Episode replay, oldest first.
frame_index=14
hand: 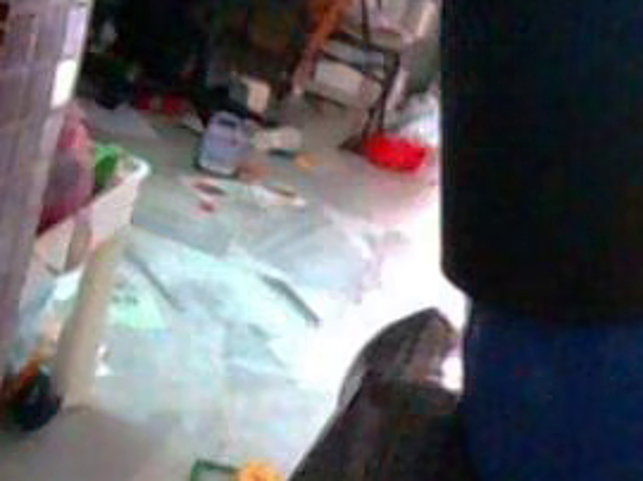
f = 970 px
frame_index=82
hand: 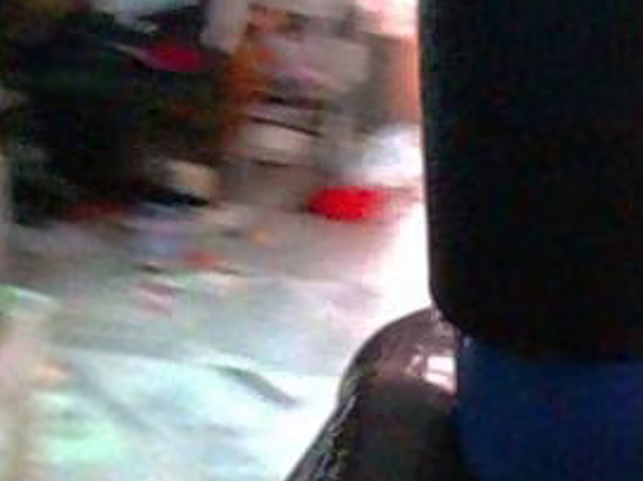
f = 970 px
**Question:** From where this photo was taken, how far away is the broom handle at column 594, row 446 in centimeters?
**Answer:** 6.2

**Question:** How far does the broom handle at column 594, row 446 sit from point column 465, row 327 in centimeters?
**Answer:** 1.2

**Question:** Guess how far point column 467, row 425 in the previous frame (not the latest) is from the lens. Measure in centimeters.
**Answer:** 6.8

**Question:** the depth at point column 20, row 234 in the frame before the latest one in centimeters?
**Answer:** 91.7

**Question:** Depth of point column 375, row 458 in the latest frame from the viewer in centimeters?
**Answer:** 6.6

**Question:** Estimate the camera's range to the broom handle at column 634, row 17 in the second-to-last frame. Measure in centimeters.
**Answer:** 5.6

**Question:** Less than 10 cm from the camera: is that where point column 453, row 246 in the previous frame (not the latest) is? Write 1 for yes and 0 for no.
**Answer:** 1

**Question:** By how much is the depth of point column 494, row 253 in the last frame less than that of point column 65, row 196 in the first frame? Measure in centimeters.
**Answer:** 108.9

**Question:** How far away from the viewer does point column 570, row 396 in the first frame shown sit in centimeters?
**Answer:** 6.1

